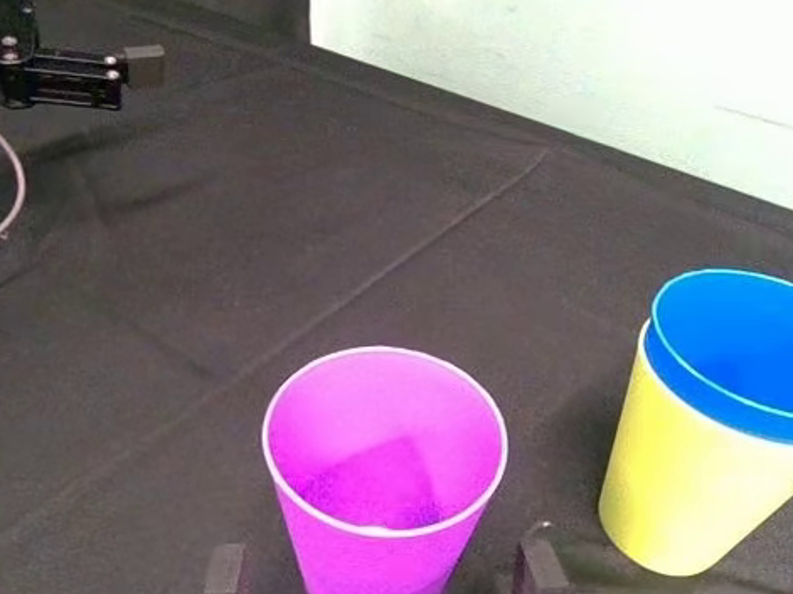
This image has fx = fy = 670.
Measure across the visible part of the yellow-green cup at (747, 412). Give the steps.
True size ≈ 9.7 cm
Edge pixels: (711, 564), (780, 280)
Apparent size = √((780 − 711)² + (564 − 280)²) = 292 px
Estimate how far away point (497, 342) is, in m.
0.323
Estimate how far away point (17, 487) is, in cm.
25.7
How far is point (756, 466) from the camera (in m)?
0.178
